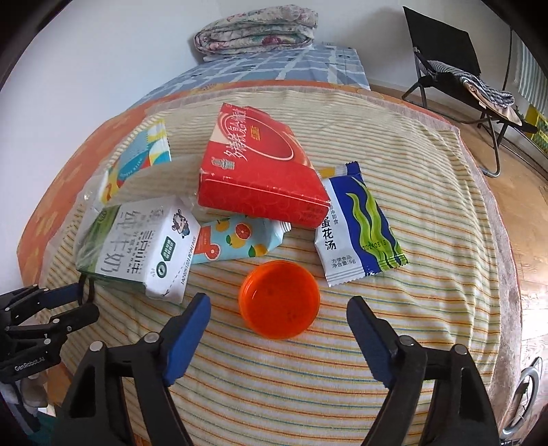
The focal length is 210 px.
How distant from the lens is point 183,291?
0.14 meters

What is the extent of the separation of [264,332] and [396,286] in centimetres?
9.8

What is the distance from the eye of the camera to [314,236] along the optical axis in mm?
149

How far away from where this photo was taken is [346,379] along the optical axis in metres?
0.10

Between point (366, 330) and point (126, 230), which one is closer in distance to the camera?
point (366, 330)

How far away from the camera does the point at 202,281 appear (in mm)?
146

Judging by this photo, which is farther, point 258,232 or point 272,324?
point 258,232

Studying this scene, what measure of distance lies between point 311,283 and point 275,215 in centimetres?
4.4

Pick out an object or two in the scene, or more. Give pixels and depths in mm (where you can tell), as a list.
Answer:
- orange plastic lid (279, 298): 126 mm
- blue-and-white soup sachet (356, 226): 147 mm
- striped towel (308, 377): 109 mm
- citrus-print packet (236, 240): 155 mm
- folded quilt (255, 29)
- folding chair (444, 42)

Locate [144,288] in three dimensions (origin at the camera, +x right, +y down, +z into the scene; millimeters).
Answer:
(-76, 29, 103)

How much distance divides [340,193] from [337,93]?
25.8 centimetres

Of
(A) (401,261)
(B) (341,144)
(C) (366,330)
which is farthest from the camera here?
(B) (341,144)

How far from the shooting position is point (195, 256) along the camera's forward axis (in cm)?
15.2

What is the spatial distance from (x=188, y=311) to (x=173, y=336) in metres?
0.02

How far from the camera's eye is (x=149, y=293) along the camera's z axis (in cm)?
11.0

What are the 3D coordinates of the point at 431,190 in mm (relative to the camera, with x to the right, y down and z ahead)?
(163, -51, 174)

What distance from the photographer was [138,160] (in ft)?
0.36

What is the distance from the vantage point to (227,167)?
0.10 meters
